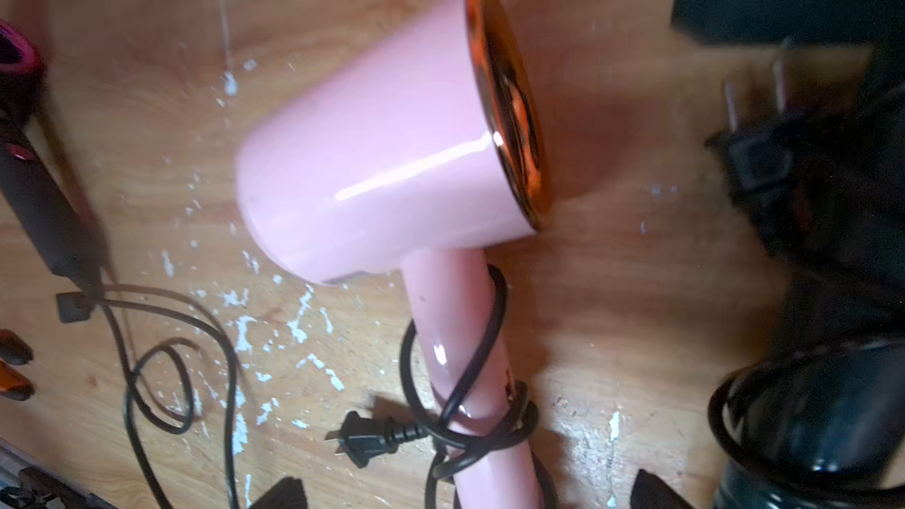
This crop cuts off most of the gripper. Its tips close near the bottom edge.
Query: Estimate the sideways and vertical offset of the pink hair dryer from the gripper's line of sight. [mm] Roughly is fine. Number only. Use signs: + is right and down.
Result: -24, -73
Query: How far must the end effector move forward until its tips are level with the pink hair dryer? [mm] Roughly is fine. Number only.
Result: 48
